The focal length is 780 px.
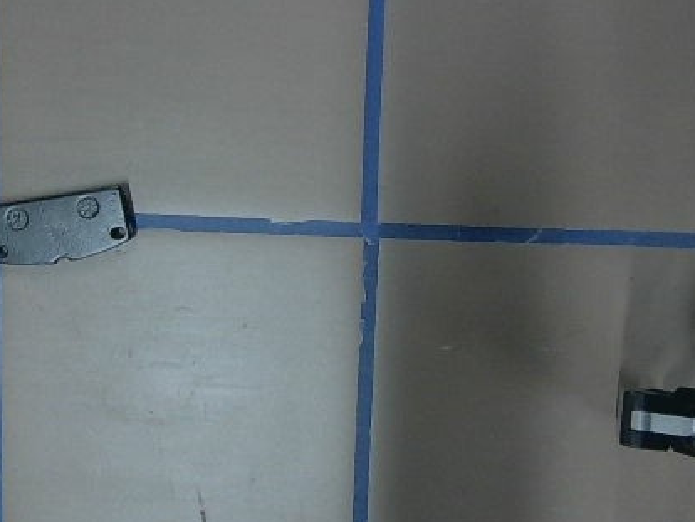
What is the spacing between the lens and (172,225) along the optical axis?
1.614 ft

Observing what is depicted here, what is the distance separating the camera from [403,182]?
0.49 metres

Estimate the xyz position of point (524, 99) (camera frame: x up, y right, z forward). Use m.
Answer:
(0.100, 0.109, 0.483)

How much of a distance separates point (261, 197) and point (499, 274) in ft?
0.52

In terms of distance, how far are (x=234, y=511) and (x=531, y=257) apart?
10.03 inches

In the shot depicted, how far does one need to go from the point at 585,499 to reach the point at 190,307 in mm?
286

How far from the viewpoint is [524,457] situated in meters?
0.51

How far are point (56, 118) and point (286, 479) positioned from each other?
0.27 meters

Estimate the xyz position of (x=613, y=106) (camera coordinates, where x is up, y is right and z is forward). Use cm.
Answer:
(9.6, 16.5, 48.3)

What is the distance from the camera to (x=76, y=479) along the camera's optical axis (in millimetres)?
511

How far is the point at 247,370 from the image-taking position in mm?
502

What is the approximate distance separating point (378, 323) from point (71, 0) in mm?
275

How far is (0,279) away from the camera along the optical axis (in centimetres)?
49.6

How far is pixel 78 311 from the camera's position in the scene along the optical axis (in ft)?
1.64

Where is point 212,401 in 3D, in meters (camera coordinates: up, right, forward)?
(-0.092, -0.088, 0.505)

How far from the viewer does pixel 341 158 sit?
0.49m

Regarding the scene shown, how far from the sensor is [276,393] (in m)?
0.50

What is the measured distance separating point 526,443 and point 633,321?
10.5 centimetres
